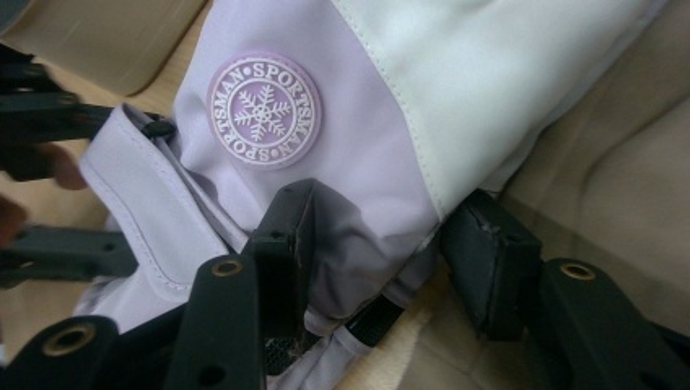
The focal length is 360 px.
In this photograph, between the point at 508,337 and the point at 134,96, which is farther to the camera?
the point at 134,96

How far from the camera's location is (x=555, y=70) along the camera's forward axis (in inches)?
2.92

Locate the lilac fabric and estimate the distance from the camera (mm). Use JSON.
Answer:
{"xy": [358, 226], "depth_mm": 89}

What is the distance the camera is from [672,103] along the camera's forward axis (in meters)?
0.103

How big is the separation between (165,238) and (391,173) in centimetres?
9.0

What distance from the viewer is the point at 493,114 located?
0.077 metres

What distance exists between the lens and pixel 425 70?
81 millimetres

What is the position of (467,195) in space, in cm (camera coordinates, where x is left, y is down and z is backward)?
(-3.0, 0.0, -8.5)

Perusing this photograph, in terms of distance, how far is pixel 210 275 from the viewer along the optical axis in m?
0.066

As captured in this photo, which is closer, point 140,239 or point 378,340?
point 378,340

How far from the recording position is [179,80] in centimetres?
23.2

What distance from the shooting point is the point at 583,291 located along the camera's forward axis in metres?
0.061

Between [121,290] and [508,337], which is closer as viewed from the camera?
[508,337]

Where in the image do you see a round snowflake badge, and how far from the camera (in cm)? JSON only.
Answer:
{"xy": [264, 112], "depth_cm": 9.4}

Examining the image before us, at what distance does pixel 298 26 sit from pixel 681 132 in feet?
0.363

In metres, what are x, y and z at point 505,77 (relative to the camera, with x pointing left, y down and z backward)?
(-0.034, -0.025, -0.075)

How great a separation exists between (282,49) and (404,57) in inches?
1.26

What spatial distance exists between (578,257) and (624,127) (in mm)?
43

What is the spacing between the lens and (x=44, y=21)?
19.2 cm
